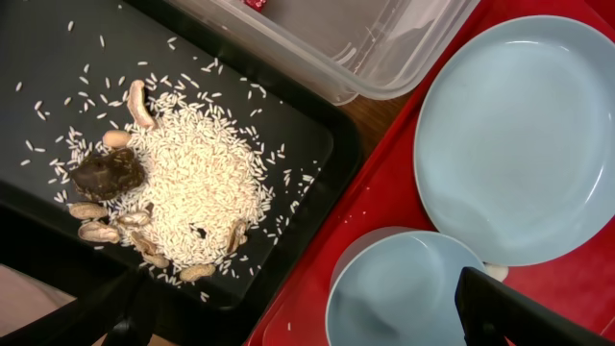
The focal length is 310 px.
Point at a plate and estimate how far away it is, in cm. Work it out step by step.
Position in the image: (515, 177)
Endpoints: (514, 20), (514, 264)
Apparent size = 264 - 20 = 244 px
True size ≈ 18.8 cm
Depth = focal length × true size / apparent size = 310 × 18.8 / 244 = 23.9 cm
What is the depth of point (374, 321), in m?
0.257
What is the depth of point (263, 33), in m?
0.125
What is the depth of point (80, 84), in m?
0.210
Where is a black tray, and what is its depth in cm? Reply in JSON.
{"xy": [45, 59], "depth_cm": 20.6}
